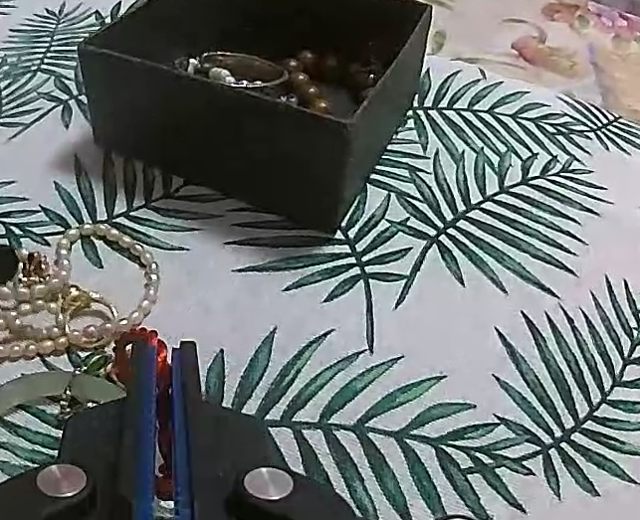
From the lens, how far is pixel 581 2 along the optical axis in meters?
1.246

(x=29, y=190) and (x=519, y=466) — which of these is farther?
(x=29, y=190)

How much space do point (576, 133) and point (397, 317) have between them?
18.2cm

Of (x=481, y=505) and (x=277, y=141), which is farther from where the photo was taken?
(x=277, y=141)

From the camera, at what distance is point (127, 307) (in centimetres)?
21.9

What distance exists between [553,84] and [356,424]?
95.5 centimetres

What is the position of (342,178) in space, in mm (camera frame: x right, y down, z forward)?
(9, -31, 232)

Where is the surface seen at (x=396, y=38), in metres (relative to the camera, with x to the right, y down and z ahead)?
(0.044, -0.115, 0.309)

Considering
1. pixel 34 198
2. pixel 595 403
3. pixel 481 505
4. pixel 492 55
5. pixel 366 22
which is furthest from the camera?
pixel 492 55

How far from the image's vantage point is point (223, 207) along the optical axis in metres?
0.260

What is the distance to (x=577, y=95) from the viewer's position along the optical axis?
0.968m

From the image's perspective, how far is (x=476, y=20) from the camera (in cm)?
113.6

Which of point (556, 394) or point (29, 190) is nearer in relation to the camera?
point (556, 394)

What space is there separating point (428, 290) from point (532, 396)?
59 mm

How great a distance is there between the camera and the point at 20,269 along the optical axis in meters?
0.220

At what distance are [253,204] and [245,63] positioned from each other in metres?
0.111

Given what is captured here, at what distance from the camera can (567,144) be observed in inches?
12.75

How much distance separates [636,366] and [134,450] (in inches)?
8.30

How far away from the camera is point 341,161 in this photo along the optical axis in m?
0.226

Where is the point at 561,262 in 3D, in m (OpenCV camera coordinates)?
(0.109, 0.003, 0.260)

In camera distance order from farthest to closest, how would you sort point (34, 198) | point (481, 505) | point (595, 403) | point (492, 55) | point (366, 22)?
point (492, 55) > point (366, 22) > point (34, 198) > point (595, 403) > point (481, 505)

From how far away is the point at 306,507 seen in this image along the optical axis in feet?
0.260

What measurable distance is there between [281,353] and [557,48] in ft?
3.584
